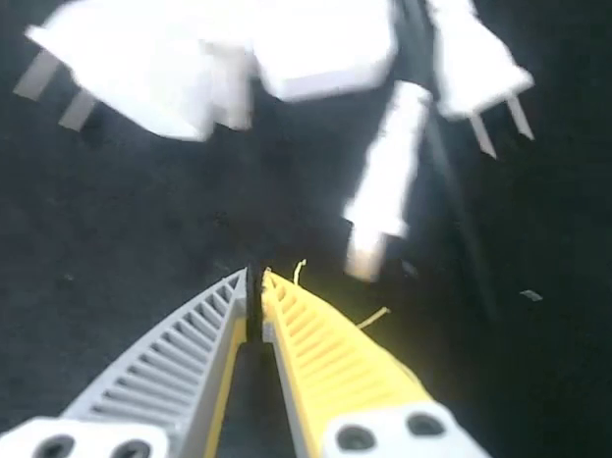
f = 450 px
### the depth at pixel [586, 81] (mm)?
It's roughly 148 millimeters from the lens.

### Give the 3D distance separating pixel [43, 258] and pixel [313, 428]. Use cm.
Just about 10.5 centimeters.

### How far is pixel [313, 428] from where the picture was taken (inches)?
3.1 inches from the camera.

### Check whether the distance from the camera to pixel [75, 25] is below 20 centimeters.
yes

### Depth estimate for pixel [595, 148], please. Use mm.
Pixel [595, 148] sits about 146 millimeters away.

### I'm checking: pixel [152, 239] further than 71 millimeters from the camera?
yes

